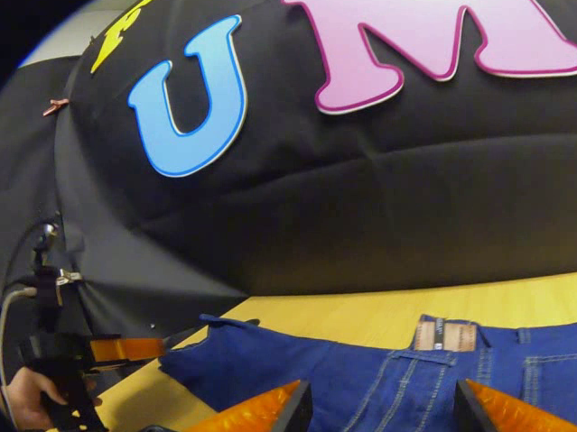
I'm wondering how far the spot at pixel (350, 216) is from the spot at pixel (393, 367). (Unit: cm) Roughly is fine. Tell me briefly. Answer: Roughly 26 cm.
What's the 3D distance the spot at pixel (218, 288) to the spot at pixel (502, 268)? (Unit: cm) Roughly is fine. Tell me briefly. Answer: Around 65 cm, point to point.
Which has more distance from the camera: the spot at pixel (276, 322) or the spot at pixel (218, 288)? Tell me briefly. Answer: the spot at pixel (218, 288)
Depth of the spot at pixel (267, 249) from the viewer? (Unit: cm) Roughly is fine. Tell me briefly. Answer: Close to 55 cm.
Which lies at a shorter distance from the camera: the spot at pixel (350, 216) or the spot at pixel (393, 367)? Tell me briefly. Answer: I'd say the spot at pixel (393, 367).
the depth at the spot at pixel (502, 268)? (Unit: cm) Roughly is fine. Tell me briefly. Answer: 33 cm.
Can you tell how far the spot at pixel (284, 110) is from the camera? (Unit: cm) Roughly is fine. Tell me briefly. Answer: The camera is 40 cm from the spot at pixel (284, 110).
